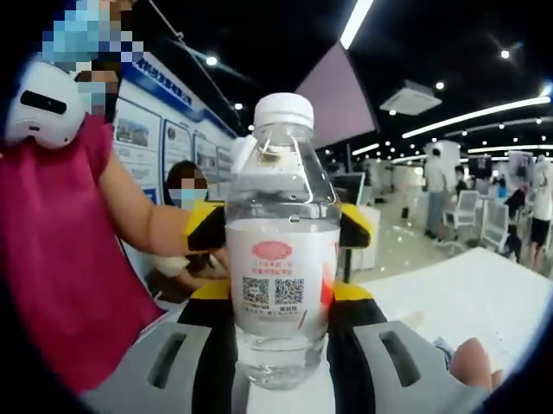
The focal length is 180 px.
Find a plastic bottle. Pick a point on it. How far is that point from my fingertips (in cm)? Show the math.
Where the fingertips would meet: pixel (296, 277), depth ~ 12.8 cm
Plastic bottle: pixel (282, 209), depth ~ 6.7 cm
Forward = object depth - fingertip depth = 6.7 - 12.8 = -6.1 cm
Right of the fingertips ~ -1.0 cm
Down from the fingertips ~ -5.3 cm
Straight-line distance = sqrt(forward**2 + right**2 + down**2) = sqrt((-6.1)**2 + (-1.0)**2 + (-5.3)**2) = 8.1 cm
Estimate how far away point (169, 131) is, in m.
1.703
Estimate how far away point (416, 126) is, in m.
3.493
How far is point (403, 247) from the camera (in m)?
2.521
